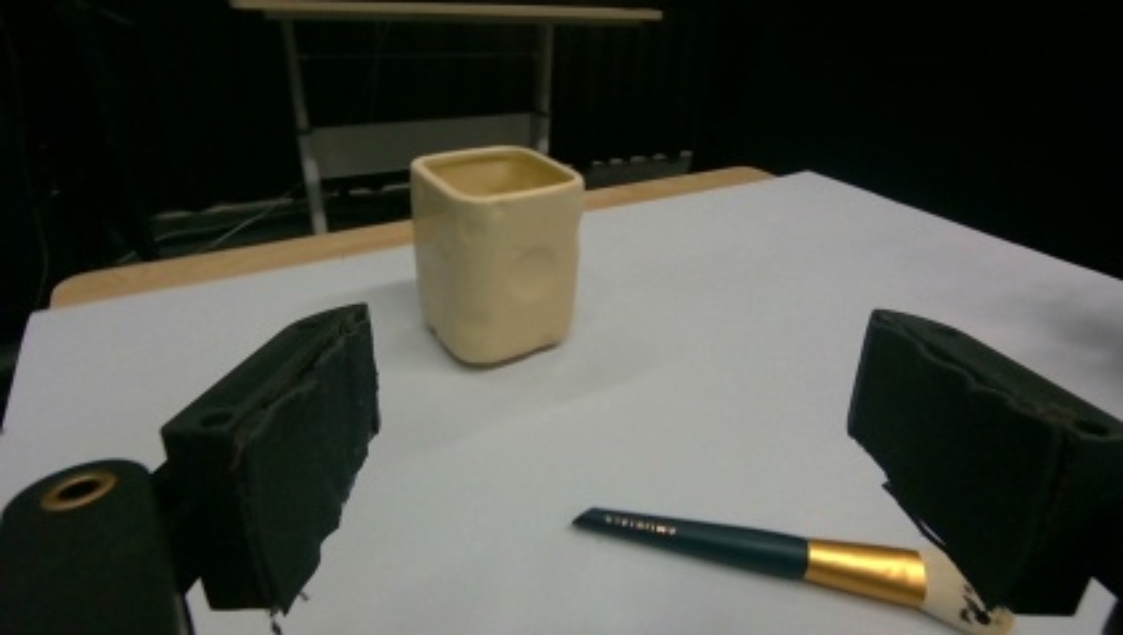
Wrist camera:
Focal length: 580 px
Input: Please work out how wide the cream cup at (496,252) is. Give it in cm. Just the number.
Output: 9.8
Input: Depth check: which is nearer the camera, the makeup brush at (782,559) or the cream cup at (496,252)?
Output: makeup brush
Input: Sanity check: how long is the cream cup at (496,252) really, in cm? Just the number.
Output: 13.9
